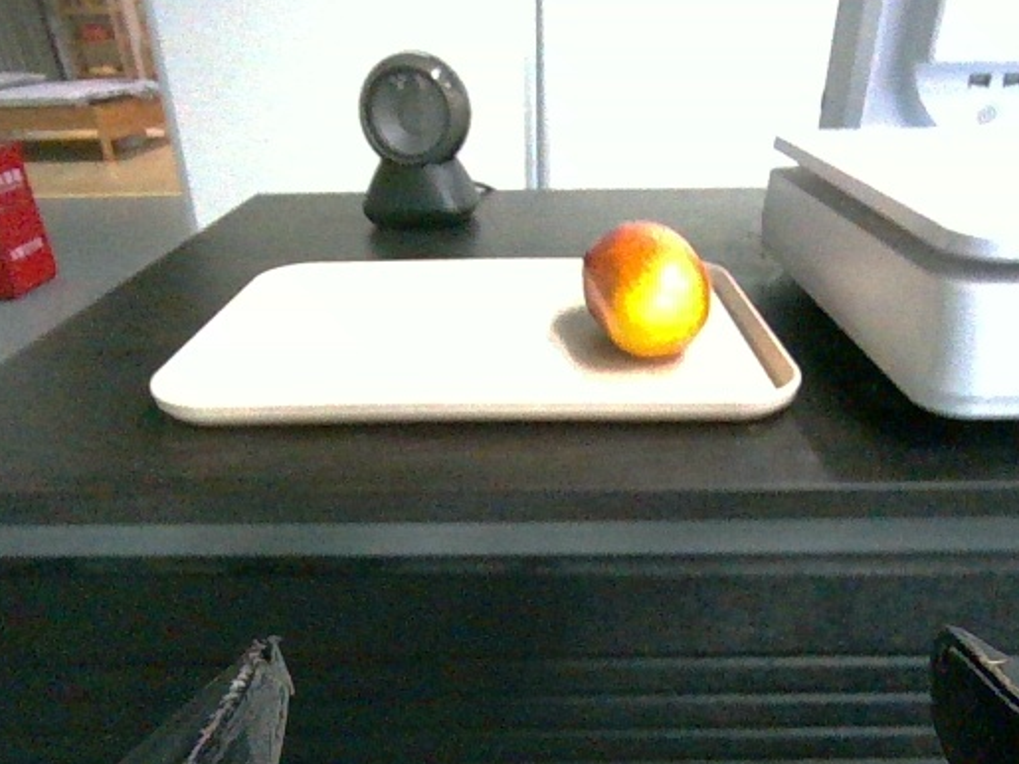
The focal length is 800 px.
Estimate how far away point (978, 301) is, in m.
0.298
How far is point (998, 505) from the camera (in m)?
0.308
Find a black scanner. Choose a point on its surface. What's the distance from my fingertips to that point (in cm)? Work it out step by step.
Where the fingertips would meet: pixel (603, 663), depth ≈ 10.0 cm
Black scanner: pixel (416, 143), depth ≈ 67.1 cm
Forward = object depth − fingertip depth = 67.1 − 10.0 = 57.1 cm
Right of the fingertips ≈ -10.8 cm
Down from the fingertips ≈ -31.0 cm
Total distance = √(forward² + right² + down²) = √(57.1² + (-10.8)² + (-31.0)²) = 65.9 cm
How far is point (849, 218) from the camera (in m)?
0.394
